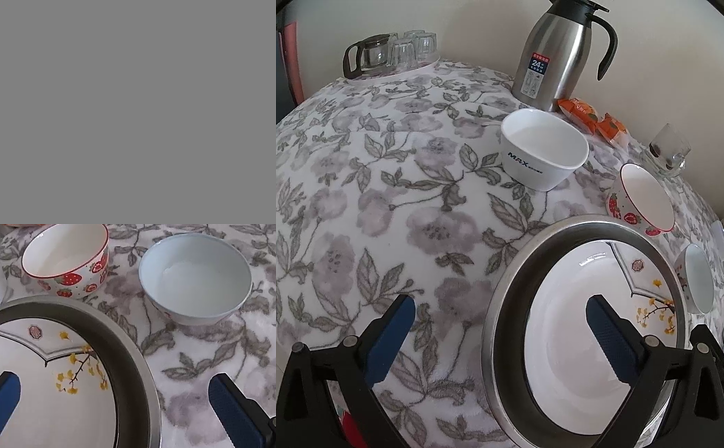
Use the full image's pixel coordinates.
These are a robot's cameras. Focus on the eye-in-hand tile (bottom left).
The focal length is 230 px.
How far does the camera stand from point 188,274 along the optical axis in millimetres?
243

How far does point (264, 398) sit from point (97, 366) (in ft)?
0.520

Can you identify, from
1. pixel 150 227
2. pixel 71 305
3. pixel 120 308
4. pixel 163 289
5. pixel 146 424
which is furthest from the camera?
pixel 150 227

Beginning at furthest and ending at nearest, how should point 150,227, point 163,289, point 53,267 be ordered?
point 150,227, point 53,267, point 163,289

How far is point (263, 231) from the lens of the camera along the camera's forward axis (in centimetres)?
30.1

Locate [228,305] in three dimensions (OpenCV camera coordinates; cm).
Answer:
(9.1, -2.8, 21.1)

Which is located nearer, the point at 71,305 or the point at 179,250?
the point at 71,305

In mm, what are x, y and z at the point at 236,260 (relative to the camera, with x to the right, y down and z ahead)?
(107, -76, 215)

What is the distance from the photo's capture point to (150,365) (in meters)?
0.223

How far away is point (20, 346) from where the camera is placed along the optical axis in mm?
199

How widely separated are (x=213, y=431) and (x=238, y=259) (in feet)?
0.560

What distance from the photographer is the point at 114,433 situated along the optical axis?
0.460ft

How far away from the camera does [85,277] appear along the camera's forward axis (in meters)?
0.234

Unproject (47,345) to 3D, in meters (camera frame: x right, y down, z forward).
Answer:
(-0.083, 0.010, 0.195)

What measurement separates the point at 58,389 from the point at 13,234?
38.5 centimetres

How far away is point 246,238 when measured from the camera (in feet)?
0.962

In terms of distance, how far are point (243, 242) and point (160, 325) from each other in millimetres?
189

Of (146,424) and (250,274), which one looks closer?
(146,424)

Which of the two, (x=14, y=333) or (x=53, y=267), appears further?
(x=53, y=267)

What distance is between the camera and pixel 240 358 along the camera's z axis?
0.212 m

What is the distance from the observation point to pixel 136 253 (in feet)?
0.994

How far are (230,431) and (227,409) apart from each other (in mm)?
11

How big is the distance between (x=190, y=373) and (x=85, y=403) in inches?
4.01
